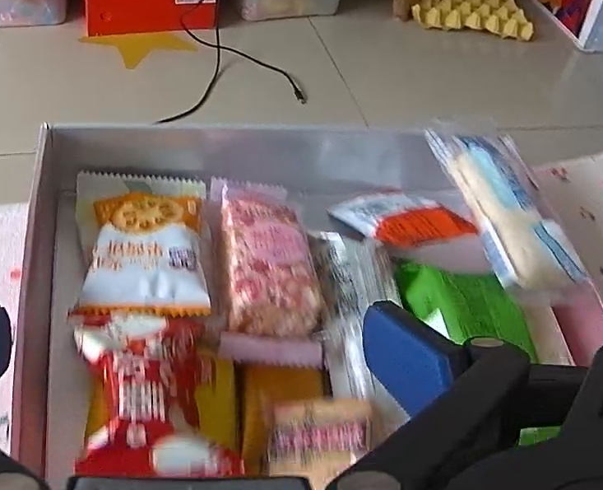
the camera and pixel 217,101 more than 170 cm apart? Yes or no? Answer: No
I want to know how far pixel 454,225 is from the camera. Answer: 28.5 cm
Check the photo: how much farther is pixel 279,128 than pixel 274,316? Answer: 6.0 cm
In terms of distance from the camera, does pixel 438,471 exceed pixel 417,301? Yes or no? Answer: No
the depth at pixel 0,130? Answer: 76.5 cm
